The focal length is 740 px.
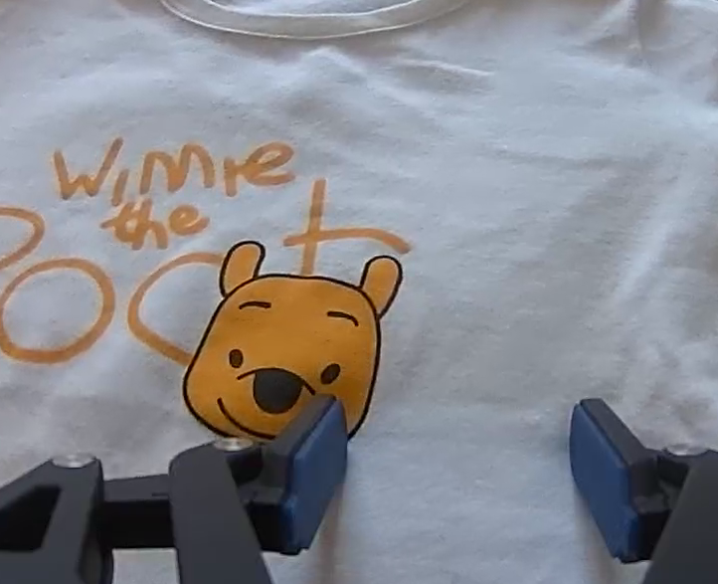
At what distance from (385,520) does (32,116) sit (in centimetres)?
18.9

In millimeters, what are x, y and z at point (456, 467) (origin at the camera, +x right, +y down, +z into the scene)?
(21, 39, 158)

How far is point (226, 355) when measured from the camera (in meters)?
0.180

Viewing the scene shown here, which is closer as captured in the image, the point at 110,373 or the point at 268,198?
the point at 110,373

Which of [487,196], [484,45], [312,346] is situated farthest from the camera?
[484,45]

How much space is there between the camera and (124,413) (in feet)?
0.560

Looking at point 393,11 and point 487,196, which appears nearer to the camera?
point 487,196

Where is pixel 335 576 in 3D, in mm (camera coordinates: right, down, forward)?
(-6, 59, 146)

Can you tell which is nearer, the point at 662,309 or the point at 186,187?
the point at 662,309

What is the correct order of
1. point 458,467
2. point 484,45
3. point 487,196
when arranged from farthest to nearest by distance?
point 484,45 > point 487,196 > point 458,467

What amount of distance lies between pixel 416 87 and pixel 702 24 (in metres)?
0.113

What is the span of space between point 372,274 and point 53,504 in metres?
0.119

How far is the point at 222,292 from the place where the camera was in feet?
0.630

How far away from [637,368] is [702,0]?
6.75 inches

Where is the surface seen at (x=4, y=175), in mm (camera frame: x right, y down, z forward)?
(-119, -36, 225)

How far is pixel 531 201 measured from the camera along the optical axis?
204mm

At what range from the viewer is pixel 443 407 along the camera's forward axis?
168mm

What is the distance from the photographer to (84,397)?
6.83 inches

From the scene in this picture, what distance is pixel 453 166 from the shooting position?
216 mm

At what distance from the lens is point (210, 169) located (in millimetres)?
222

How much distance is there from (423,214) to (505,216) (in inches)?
0.91

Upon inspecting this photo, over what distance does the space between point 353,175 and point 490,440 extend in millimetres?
93

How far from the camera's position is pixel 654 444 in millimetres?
152
